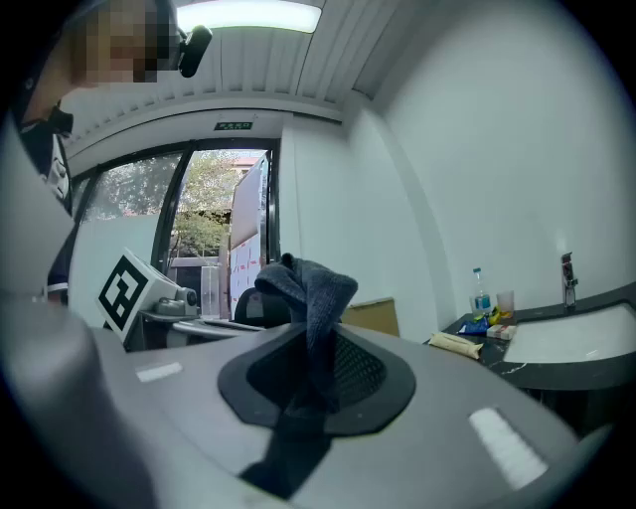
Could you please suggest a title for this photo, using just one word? Cloth
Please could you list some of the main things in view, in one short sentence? In view are a dark blue-grey cloth, a clear bottle with a blue label, a sink with a faucet, a white box with a black-and-white marker, and a glass door.
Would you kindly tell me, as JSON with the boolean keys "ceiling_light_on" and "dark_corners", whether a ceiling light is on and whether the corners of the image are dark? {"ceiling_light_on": true, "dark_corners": true}
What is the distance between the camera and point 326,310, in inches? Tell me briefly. Roughly 4 inches.
